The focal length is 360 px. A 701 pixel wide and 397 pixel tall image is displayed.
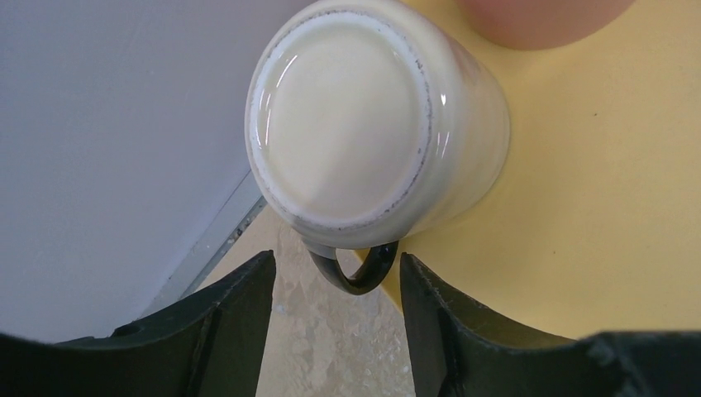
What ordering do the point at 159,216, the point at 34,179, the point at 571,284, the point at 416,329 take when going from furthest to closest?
1. the point at 159,216
2. the point at 34,179
3. the point at 571,284
4. the point at 416,329

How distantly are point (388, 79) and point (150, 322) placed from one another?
0.279 feet

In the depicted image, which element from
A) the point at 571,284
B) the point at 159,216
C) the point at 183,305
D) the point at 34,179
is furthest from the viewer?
the point at 159,216

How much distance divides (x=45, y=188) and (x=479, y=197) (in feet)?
0.74

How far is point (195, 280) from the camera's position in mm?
307

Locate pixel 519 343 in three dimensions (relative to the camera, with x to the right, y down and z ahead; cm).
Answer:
(2.8, 2.4, 6.1)

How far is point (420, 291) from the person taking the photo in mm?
102

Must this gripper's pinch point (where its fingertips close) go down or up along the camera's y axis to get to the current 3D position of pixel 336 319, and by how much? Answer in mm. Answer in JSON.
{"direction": "down", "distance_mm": 52}

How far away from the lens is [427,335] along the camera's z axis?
9.4 cm

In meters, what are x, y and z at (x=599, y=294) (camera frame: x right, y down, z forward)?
(0.107, 0.040, 0.154)

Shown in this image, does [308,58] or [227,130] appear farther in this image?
[227,130]

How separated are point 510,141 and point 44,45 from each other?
0.20 m

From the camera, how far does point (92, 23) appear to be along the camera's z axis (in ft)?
0.46

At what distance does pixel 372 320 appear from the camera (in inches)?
8.50

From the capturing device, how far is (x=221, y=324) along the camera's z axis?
86 millimetres

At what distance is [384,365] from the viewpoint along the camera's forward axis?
0.21 metres

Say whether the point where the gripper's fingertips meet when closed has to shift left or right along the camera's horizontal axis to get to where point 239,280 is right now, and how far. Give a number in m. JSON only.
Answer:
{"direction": "left", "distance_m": 0.028}

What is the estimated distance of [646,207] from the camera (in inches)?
5.60

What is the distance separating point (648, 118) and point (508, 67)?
58 mm

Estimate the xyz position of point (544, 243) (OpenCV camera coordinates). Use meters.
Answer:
(0.087, 0.019, 0.162)

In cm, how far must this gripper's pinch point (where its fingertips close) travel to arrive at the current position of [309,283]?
9.7

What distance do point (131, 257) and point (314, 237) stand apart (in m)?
0.23

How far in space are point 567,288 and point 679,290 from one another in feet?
0.13

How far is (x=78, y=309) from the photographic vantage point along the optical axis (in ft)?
0.96

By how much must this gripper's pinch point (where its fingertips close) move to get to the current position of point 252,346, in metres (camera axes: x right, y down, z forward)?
(-0.025, 0.022, -0.036)

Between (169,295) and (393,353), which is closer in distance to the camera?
(393,353)
